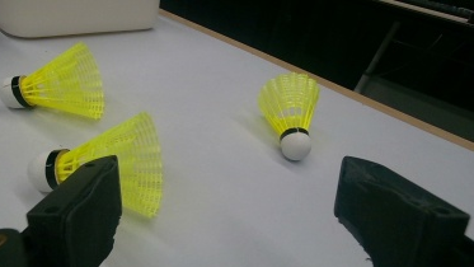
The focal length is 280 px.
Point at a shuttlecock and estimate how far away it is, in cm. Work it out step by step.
Location: (289, 92)
Edge pixels: (280, 149), (291, 73)
Size in the image = √((291 − 280)² + (149 − 73)²) = 77 px
Physical size ≈ 7.7 cm
Depth = focal length × physical size ÷ size in the image = 280 × 7.7 ÷ 77 = 28.0 cm
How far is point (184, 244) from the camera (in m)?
0.168
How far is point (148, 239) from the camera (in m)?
0.166
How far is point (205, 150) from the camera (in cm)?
24.4
